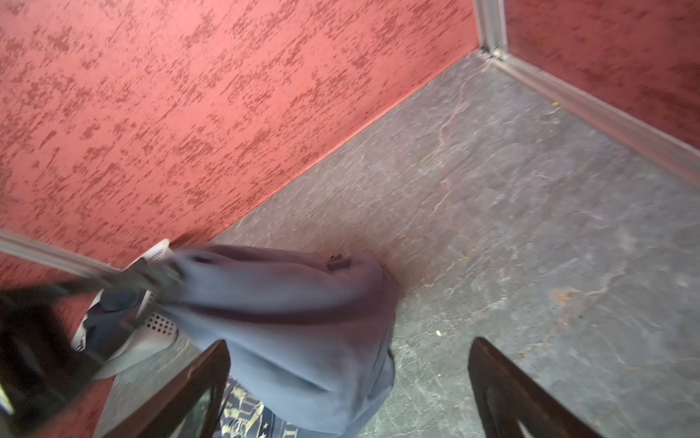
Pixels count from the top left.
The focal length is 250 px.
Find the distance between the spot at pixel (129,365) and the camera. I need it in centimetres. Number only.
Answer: 58.8
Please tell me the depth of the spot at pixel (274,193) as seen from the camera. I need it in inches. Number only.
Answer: 26.9
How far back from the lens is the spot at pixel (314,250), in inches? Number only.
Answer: 18.5
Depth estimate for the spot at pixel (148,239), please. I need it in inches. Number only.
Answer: 28.9
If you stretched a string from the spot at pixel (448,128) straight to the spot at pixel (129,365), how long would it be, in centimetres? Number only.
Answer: 86.7
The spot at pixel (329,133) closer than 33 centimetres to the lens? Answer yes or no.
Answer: no
